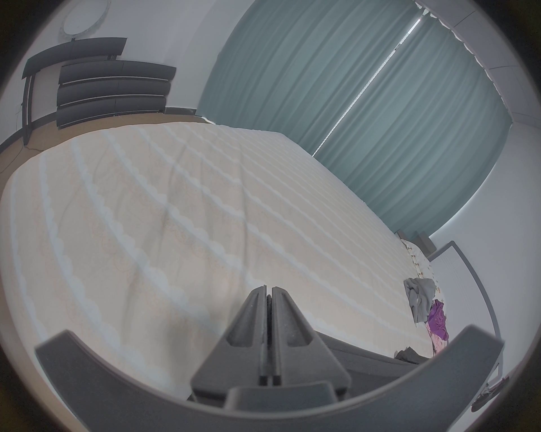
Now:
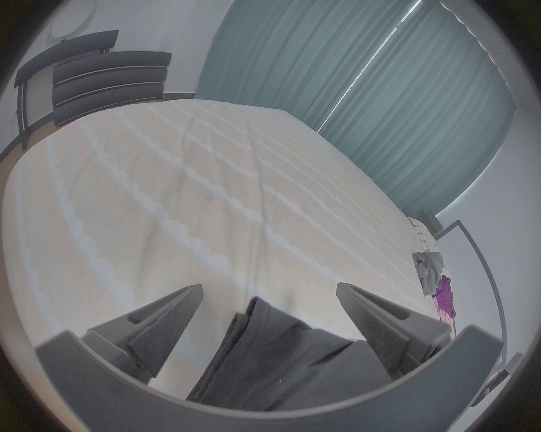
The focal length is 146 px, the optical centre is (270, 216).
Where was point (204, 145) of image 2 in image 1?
[193, 179]
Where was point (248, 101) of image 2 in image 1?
[247, 121]
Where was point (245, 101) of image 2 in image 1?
[244, 121]
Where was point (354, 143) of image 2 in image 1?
[349, 167]
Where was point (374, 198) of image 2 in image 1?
[366, 225]
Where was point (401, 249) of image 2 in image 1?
[392, 278]
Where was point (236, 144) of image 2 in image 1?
[225, 177]
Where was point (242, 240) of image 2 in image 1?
[221, 288]
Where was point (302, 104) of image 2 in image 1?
[301, 125]
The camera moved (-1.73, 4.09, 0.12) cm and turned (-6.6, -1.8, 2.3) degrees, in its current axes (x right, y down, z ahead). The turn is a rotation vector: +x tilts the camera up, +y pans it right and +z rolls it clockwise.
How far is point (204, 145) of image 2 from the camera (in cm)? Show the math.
Match in image 1: (193, 179)
Lens distortion: too large to triangulate
Depth ≈ 24.3 cm
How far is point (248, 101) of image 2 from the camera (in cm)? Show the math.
Match in image 1: (247, 121)
Lens distortion: too large to triangulate
Depth ≈ 145.9 cm
